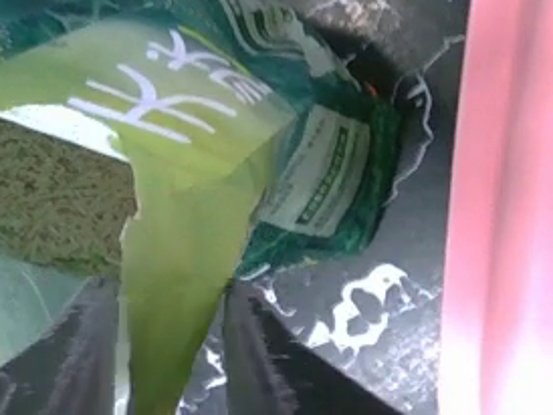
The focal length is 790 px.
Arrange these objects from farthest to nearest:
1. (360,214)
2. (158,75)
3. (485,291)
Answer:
(360,214), (485,291), (158,75)

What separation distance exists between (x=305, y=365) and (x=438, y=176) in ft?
0.772

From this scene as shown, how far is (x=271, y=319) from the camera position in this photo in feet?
0.399

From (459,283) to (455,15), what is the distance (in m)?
0.124

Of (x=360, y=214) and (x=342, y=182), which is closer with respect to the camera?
(x=342, y=182)

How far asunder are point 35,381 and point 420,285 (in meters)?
0.257

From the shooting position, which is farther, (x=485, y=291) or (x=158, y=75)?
(x=485, y=291)

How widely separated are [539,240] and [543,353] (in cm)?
3.1

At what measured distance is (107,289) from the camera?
0.135m

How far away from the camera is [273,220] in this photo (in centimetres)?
27.4

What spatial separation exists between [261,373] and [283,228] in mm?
185

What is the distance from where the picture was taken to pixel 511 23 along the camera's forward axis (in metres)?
0.227

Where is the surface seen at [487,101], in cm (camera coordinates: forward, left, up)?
(23.3, -5.9, 3.0)

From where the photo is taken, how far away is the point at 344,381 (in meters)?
0.097

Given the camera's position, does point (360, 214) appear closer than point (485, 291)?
No

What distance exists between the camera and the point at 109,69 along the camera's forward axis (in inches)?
7.08

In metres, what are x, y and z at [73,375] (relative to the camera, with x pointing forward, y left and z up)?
(0.094, 0.025, -0.021)

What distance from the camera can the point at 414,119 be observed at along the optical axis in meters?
0.327

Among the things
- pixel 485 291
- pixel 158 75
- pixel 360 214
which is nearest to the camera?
pixel 158 75

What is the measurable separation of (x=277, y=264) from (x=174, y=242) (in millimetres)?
159

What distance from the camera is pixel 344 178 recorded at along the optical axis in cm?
29.1

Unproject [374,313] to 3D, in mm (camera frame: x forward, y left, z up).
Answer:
(341, -40, -45)

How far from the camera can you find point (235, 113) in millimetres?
180
